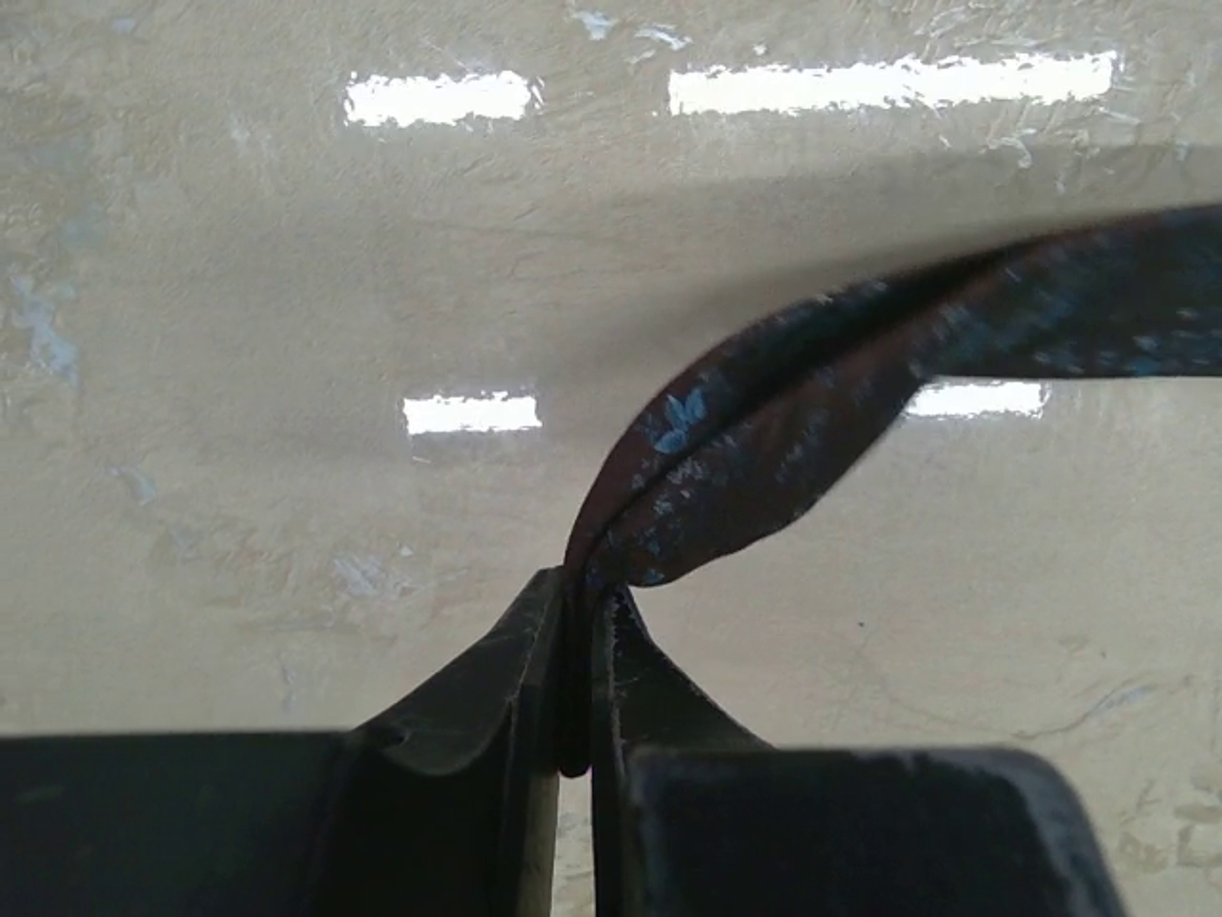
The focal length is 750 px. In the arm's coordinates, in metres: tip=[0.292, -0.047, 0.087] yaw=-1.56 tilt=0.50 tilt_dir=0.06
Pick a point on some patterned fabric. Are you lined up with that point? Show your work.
Patterned fabric: at (982, 325)
Going straight down, the gripper lands at: (600, 460)
Gap right in the image ~ 0.102 m
Gap up in the image ~ 0.041 m
Image right, in the arm's axes = (cos(yaw), sin(yaw)) = (cos(-1.56), sin(-1.56)) = (0.011, -1.000)
Image up, in the arm's axes = (-sin(yaw), cos(yaw)) = (1.000, 0.011)
Move = gap right * image right + gap up * image up = 0.102 * (0.011, -1.000) + 0.041 * (1.000, 0.011) = (0.042, -0.102) m
Target = tip + move = (0.292, -0.047) + (0.042, -0.102) = (0.334, -0.149) m
Distance to move = sqrt(0.042**2 + (-0.102)**2) = 0.110 m
Lined up (within 0.02 m)? 0.110 >= 0.02, so no
